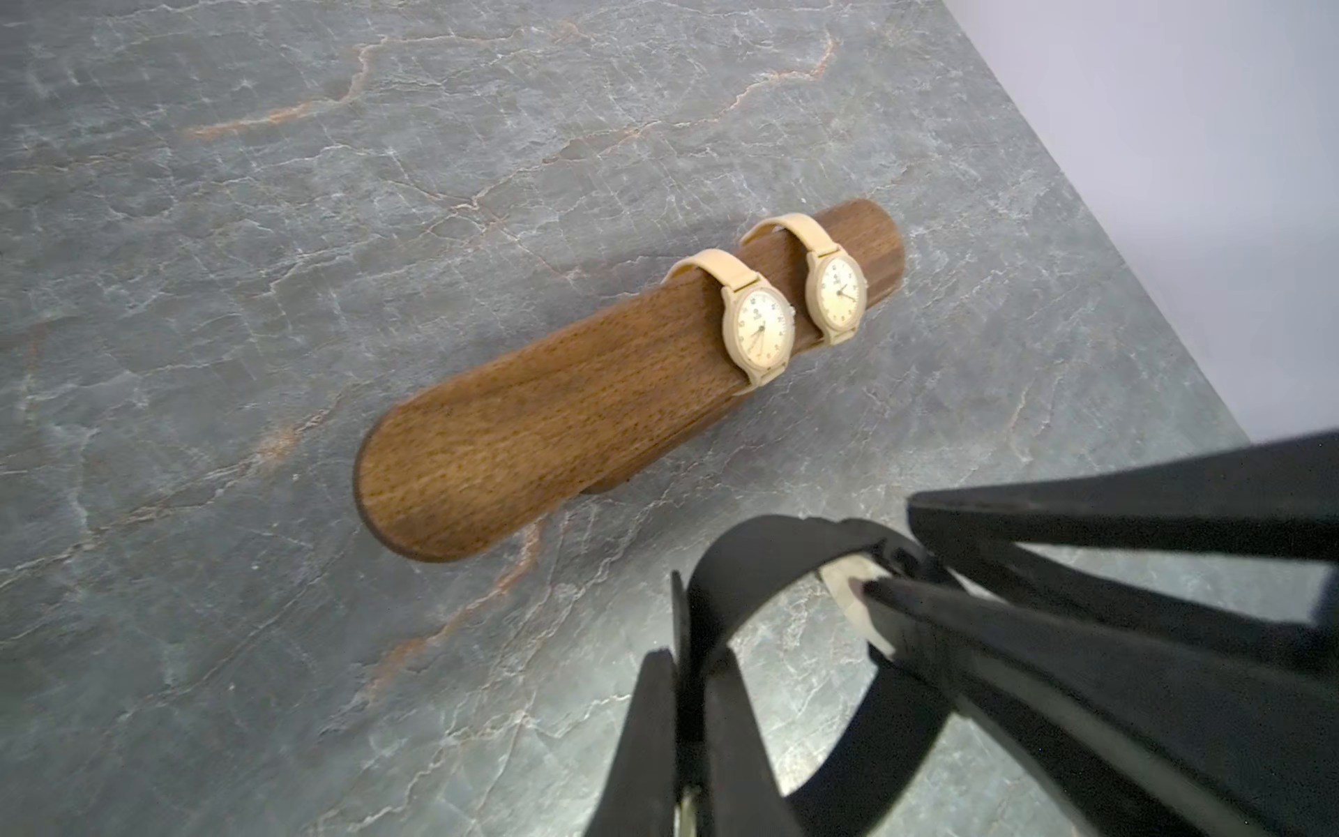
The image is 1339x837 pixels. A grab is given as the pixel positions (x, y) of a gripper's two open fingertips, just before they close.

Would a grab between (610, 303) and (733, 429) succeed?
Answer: Yes

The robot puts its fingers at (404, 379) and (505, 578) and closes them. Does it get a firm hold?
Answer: No

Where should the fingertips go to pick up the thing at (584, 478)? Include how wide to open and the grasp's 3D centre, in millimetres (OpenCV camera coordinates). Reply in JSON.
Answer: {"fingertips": [[550, 319], [663, 511]], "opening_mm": 87, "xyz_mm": [-28, 0, 187]}

